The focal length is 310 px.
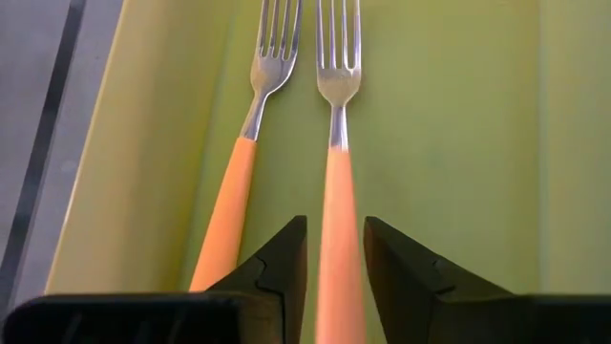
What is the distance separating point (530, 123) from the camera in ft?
0.473

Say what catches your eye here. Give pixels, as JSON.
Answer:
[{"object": "light-orange fork", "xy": [336, 191]}]

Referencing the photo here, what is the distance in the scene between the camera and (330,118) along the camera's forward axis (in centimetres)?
15.7

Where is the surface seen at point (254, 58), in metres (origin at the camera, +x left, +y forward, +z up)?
(0.029, 0.165, 0.062)

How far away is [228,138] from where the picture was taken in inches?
6.23

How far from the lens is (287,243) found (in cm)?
8.2

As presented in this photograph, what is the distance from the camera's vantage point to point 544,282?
0.428 feet

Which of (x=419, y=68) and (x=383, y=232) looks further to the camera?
(x=419, y=68)

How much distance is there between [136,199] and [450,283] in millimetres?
115

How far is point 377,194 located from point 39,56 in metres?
0.220

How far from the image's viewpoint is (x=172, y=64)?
136mm

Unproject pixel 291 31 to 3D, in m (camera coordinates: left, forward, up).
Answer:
(0.009, 0.167, 0.078)

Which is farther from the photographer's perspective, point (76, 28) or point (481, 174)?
point (76, 28)

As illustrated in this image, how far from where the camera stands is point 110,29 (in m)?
0.184

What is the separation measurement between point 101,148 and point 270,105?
0.264 ft

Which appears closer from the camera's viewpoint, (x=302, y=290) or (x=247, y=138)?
(x=302, y=290)

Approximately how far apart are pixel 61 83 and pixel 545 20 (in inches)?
10.60

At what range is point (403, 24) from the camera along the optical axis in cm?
16.2
